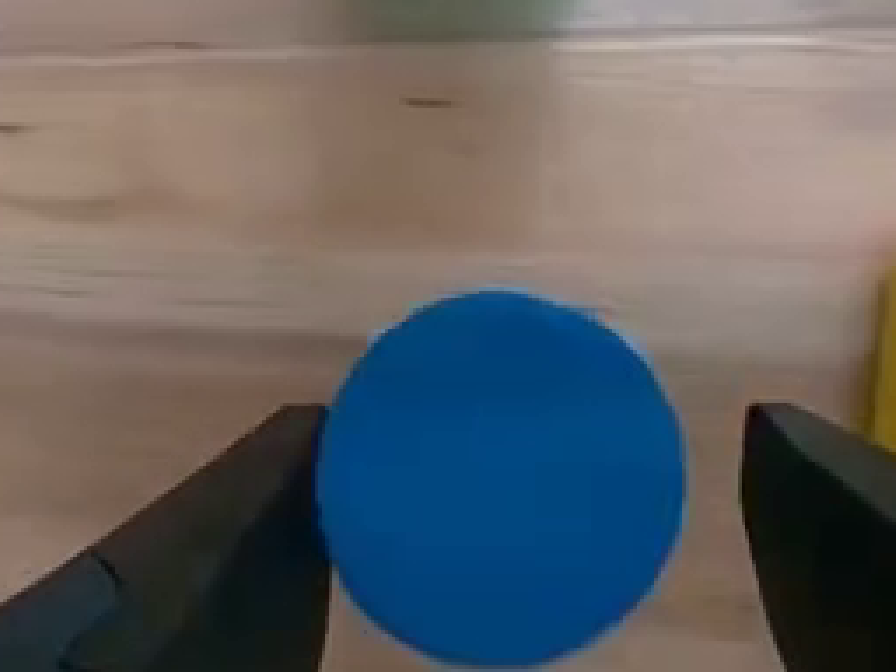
Q1. What's the camera's distance to the upright blue cylinder block?
(1) 20.0 centimetres (2) 4.2 centimetres (3) 9.2 centimetres
A1. 3

Q2. Before I do anything, I need to know how wide the upright blue cylinder block is.
(1) 1.5 centimetres (2) 3.0 centimetres
A2. 2

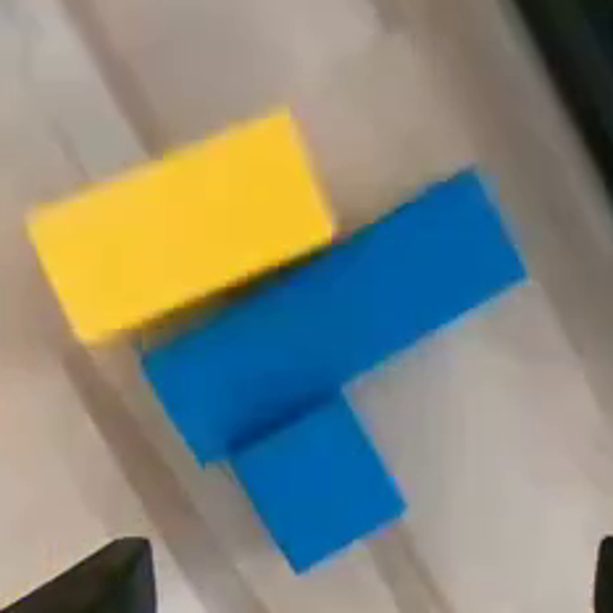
Q3. What's the camera's distance to the small blue cube?
(1) 27.7 centimetres (2) 40.3 centimetres (3) 19.0 centimetres (4) 58.7 centimetres
A3. 3

Q4. Before I do anything, I need to know how wide the small blue cube is.
(1) 0.6 centimetres (2) 1.0 centimetres (3) 2.9 centimetres (4) 1.7 centimetres
A4. 3

